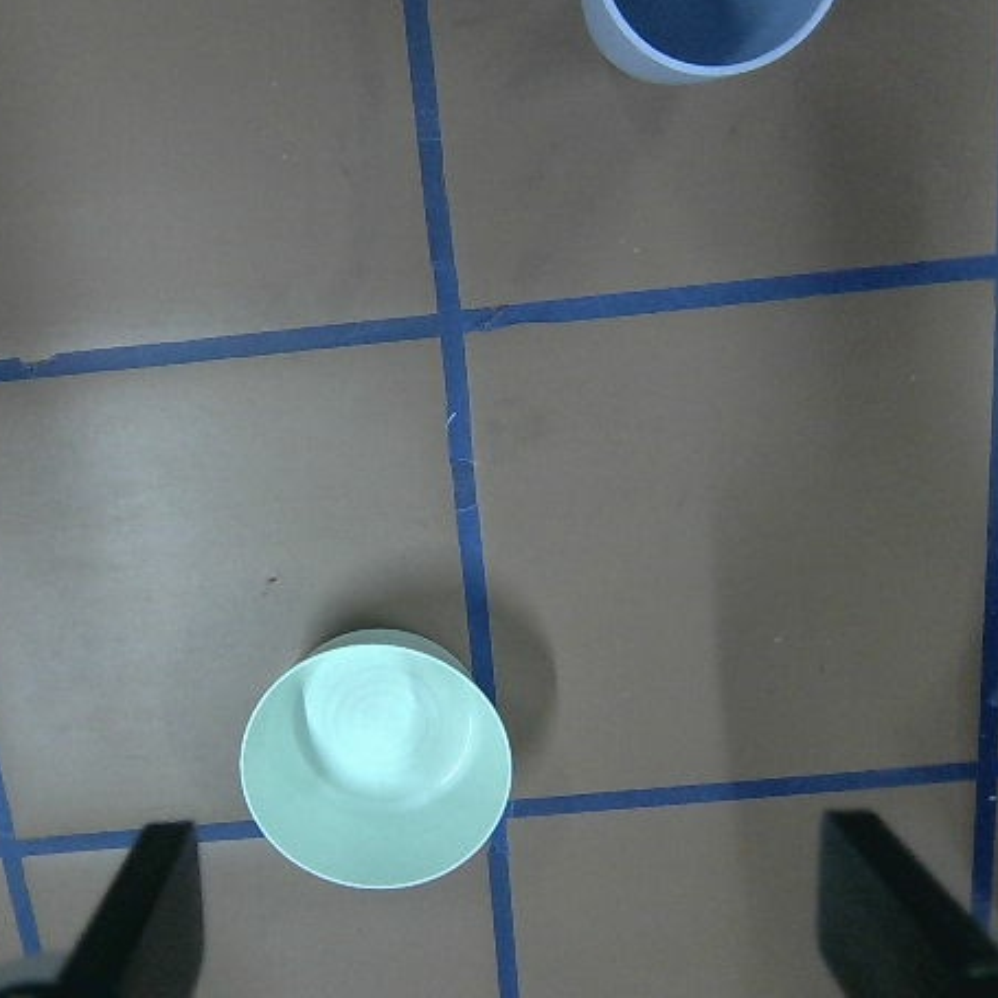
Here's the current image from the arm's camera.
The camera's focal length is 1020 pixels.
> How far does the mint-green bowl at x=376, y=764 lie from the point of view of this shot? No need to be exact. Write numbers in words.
Four hundred ninety-two millimetres.
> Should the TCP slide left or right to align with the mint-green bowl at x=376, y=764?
Left.
